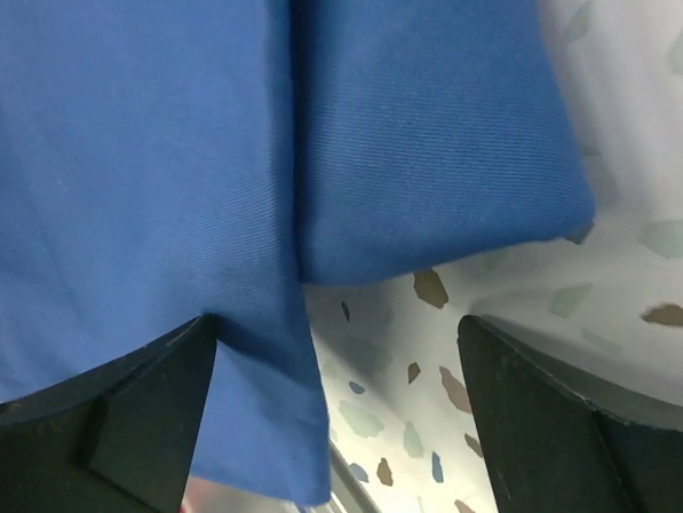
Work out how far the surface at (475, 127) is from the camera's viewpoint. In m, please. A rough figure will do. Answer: Close to 0.09 m.
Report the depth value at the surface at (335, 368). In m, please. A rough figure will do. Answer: Roughly 0.22 m.
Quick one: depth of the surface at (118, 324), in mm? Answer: About 168 mm.
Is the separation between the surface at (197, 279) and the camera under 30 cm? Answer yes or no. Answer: yes
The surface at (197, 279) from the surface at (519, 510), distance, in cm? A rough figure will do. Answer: ~10 cm
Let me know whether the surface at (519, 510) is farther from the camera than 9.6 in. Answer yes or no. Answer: no
